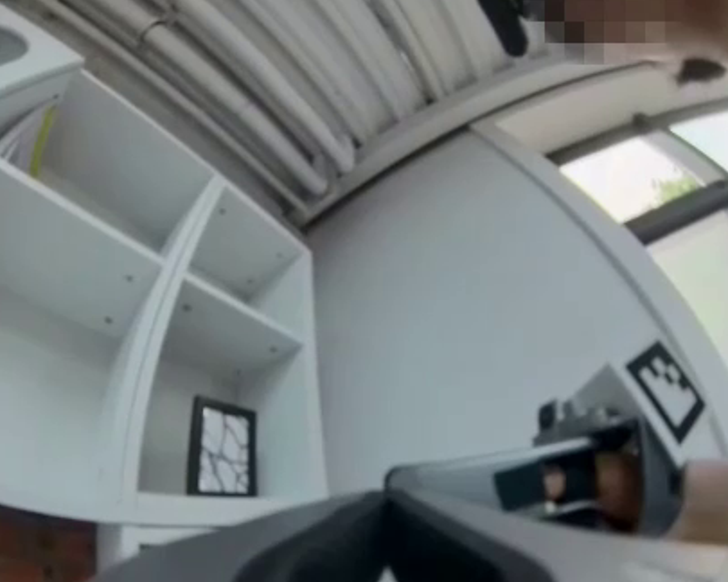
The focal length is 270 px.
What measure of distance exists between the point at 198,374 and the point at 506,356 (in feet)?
2.412

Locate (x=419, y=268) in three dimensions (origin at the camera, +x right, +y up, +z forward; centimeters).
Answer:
(19.5, 8.2, 95.9)

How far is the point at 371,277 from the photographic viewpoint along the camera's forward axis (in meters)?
1.073

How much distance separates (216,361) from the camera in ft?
1.723

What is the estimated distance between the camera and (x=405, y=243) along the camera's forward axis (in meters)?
1.077

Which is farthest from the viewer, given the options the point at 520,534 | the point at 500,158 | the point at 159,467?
the point at 500,158

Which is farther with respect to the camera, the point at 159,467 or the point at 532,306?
the point at 532,306

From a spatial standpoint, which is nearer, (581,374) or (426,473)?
(426,473)

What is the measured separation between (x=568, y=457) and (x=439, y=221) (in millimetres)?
1034

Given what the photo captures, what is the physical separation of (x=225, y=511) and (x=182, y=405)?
1.026 ft

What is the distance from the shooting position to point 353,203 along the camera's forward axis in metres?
1.495

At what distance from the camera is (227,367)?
1.791 feet

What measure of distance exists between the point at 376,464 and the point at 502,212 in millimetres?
923

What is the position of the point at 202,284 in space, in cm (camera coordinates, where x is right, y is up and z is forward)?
(-24.7, 1.8, 39.3)

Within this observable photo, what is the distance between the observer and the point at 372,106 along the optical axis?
1.419 meters

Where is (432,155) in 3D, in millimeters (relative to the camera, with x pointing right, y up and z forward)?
(341, 717, 1376)

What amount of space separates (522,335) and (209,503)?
72.8 centimetres

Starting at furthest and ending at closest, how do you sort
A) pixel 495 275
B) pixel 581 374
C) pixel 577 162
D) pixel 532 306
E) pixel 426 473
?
pixel 577 162, pixel 495 275, pixel 532 306, pixel 581 374, pixel 426 473

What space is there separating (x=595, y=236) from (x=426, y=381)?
663 mm

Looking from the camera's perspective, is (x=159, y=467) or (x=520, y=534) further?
(x=159, y=467)

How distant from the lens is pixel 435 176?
124.1 cm

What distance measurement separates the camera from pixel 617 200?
49.48 inches

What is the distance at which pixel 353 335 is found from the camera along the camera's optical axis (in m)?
0.953
